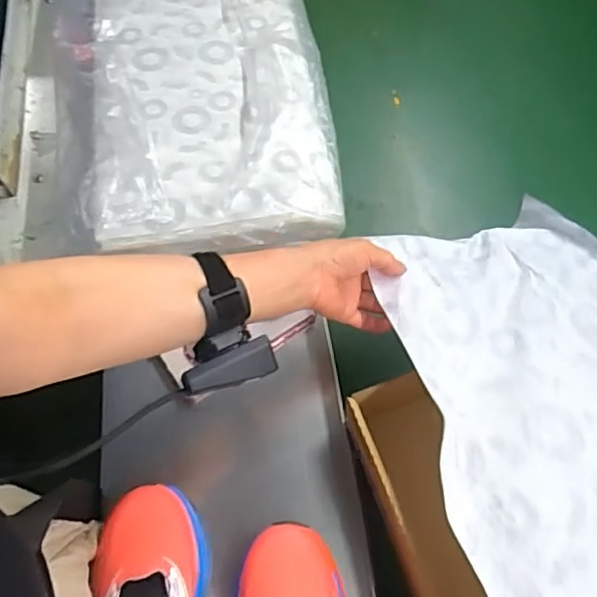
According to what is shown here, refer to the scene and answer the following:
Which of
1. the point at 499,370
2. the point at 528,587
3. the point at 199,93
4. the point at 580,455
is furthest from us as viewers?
the point at 199,93

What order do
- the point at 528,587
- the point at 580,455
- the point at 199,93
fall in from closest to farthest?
1. the point at 528,587
2. the point at 580,455
3. the point at 199,93

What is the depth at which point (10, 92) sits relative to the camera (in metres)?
0.91

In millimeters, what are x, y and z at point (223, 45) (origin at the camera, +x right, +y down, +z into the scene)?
(-104, -357, 813)

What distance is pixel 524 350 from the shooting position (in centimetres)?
52.9

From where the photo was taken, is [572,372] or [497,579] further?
[572,372]

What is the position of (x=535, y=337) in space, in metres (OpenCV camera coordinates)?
(0.224, 0.036, 0.539)

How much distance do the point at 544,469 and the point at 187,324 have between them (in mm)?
298

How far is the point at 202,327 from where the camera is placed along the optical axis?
0.44m

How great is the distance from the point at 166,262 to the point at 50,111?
605 millimetres

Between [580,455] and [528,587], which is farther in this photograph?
[580,455]

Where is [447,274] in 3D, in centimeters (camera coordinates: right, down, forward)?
(14.7, -2.5, 56.7)

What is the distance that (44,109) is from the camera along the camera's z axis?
0.90 metres

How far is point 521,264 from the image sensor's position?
597mm

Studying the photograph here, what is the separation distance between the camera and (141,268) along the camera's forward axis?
0.42 meters

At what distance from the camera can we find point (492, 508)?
0.44 metres

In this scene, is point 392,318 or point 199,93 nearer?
point 392,318

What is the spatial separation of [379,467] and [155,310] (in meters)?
0.23

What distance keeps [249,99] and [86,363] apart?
464 mm

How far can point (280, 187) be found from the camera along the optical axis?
69.3 centimetres

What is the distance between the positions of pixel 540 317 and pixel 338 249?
216 millimetres

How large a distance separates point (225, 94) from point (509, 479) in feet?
1.90

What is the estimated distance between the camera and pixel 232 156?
700 mm
